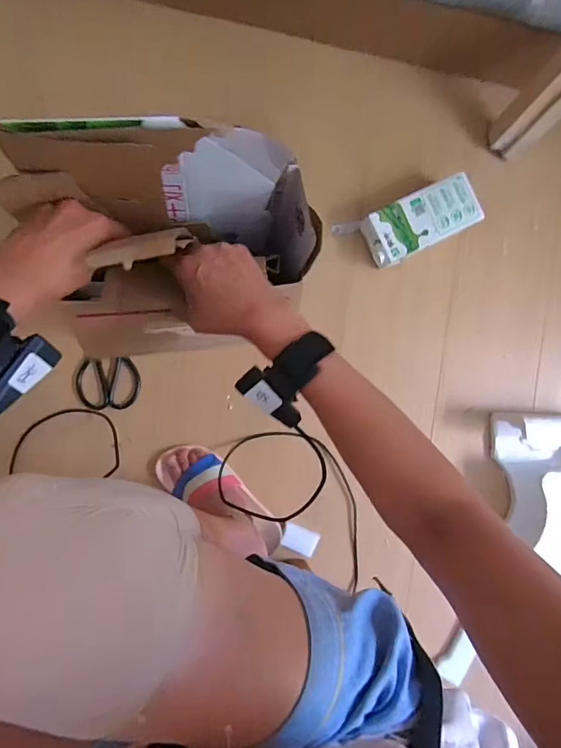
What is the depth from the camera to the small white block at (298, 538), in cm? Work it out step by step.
Edges: (283, 533), (317, 547)
True size across the view ~ 6.4 cm
Apparent size = sqrt((317 - 283)**2 + (547 - 533)**2) = 37 px
Focal length ~ 440 px
Depth = focal length * true size / apparent size = 440 * 6.4 / 37 = 76.1 cm
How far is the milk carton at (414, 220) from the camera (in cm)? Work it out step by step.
Edges: (366, 247), (475, 193)
True size across the view ~ 21.7 cm
Apparent size = sqrt((475 - 366)**2 + (247 - 193)**2) = 122 px
Depth = focal length * true size / apparent size = 440 * 21.7 / 122 = 78.3 cm
